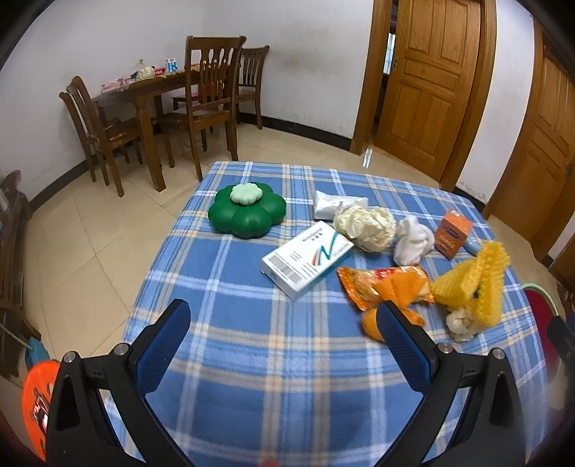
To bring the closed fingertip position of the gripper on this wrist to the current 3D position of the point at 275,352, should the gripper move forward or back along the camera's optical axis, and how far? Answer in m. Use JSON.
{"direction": "forward", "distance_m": 0.037}

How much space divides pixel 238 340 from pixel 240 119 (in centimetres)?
256.7

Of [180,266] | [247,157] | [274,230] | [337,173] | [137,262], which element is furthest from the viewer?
[247,157]

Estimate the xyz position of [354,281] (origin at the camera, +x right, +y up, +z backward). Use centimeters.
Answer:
(6.9, -4.4, -20.9)

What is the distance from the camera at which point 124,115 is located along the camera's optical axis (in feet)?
5.140

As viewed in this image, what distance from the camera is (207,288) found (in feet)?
0.674

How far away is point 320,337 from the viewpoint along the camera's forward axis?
178mm

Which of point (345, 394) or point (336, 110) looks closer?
point (345, 394)

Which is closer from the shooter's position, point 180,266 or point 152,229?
point 180,266

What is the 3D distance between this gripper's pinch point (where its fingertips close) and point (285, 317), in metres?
0.071

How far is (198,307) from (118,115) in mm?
2462

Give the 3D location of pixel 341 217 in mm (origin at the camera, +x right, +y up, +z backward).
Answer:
(61, 22, -236)

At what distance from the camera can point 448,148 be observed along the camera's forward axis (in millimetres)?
1416

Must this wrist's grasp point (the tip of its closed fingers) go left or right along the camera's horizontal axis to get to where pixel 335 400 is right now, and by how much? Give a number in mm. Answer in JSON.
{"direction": "right", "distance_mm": 40}

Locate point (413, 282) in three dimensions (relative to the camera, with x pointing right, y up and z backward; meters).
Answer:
(0.117, -0.041, -0.174)

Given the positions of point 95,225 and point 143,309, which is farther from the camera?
point 95,225

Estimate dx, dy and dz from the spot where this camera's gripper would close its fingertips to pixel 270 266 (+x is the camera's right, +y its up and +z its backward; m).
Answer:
(-0.014, 0.008, -0.077)

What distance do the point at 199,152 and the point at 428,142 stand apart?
202.2cm

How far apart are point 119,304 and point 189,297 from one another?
0.839 meters

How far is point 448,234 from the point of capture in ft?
0.781

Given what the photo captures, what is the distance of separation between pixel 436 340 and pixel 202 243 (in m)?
0.281

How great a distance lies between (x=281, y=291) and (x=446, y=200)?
38.9cm

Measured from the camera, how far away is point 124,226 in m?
1.034

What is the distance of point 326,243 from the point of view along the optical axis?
23.3cm

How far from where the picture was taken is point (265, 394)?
14.1 cm

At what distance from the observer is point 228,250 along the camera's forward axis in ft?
0.792

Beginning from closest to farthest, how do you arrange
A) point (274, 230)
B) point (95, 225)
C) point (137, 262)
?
point (274, 230), point (137, 262), point (95, 225)
